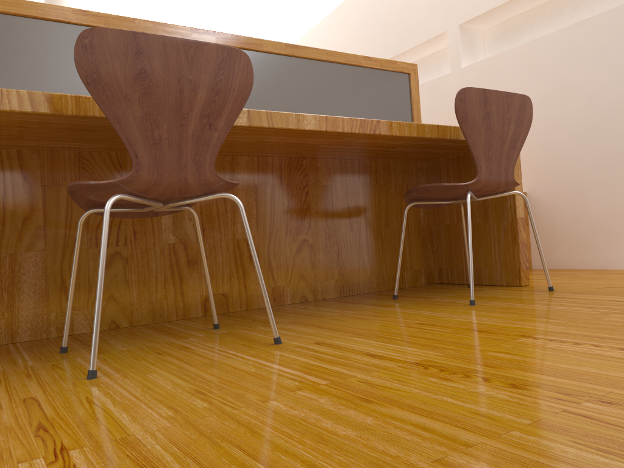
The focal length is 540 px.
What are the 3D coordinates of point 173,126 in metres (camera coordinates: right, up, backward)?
(-0.30, 0.23, -1.16)

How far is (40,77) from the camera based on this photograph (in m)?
1.66

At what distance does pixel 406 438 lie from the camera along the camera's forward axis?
2.03ft

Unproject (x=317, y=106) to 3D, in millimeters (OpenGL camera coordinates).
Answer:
(24, 520, -2211)

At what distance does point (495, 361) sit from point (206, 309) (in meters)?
1.14

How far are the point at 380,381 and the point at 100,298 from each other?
0.57m

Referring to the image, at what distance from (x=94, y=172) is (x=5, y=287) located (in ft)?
1.38

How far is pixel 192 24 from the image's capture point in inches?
268

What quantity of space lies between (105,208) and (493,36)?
9.60 feet

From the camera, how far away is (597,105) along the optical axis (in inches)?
101

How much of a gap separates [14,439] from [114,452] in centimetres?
17

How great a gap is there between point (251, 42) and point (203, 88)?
0.95 metres

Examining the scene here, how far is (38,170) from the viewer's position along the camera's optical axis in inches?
63.0

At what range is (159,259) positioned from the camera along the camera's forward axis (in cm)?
178

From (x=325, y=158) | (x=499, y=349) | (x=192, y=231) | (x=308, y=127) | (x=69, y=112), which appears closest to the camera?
(x=499, y=349)

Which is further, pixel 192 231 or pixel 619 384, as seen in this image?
pixel 192 231

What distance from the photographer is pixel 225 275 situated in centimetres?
191

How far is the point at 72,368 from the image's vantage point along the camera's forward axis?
114 cm

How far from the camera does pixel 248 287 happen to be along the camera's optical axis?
6.41 ft

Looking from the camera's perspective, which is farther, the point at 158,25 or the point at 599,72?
the point at 599,72

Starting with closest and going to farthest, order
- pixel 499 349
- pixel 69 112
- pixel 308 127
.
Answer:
1. pixel 499 349
2. pixel 69 112
3. pixel 308 127

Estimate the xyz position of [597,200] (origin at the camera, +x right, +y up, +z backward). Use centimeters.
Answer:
(137, 16, -260)

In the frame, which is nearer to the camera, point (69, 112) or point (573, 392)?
point (573, 392)
